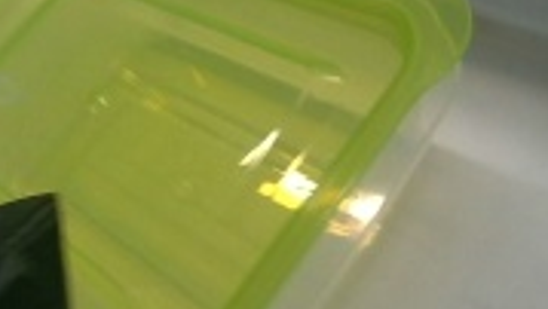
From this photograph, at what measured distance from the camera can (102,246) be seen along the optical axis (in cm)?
19.0

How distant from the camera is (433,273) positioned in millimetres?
159

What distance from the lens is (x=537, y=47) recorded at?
0.179 metres

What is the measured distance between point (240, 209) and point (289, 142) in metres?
0.023

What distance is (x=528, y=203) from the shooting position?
0.518 ft

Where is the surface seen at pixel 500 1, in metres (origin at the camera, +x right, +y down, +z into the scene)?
(0.066, -0.044, 0.192)

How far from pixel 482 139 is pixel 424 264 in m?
0.037

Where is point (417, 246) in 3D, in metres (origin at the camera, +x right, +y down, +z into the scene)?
(0.036, 0.023, 0.164)

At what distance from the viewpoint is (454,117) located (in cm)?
17.9

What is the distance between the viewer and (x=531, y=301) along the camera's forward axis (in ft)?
0.479

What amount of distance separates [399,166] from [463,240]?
1.06 inches

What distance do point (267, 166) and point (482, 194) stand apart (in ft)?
0.188

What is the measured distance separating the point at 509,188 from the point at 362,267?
4.1 centimetres

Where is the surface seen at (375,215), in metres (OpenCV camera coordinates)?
(0.026, 0.016, 0.172)

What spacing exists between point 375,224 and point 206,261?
4.6 cm

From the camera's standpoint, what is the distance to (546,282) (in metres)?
0.147

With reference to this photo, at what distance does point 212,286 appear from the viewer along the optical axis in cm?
17.3

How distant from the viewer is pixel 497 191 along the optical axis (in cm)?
16.3
